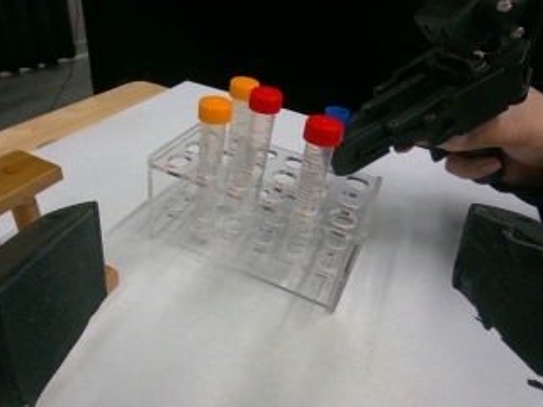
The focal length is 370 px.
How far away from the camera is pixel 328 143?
0.205 metres

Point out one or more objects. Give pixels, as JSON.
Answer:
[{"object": "clear plastic rack", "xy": [348, 255]}, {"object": "blue-capped tube", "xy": [336, 112]}]

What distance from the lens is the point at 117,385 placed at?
7.68 inches

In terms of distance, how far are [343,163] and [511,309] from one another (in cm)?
19.1

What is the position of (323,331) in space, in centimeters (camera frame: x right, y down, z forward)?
(3.4, 8.5, 24.8)

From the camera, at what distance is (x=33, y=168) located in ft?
0.650

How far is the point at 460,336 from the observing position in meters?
0.266

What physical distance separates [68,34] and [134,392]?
2.532m

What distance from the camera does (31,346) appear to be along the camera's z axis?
0.194 ft

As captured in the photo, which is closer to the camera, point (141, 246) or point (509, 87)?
point (509, 87)

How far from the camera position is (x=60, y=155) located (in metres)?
0.364

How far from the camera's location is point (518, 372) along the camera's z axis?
0.250 meters

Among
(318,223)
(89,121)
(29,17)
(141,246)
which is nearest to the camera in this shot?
(318,223)

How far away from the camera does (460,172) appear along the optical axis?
30.3 centimetres

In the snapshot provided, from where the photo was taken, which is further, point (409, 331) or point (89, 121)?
point (89, 121)

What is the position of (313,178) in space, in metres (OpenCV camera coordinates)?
(0.024, -0.015, 0.221)

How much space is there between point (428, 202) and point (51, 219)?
39.3 centimetres

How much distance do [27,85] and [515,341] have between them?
7.779 ft
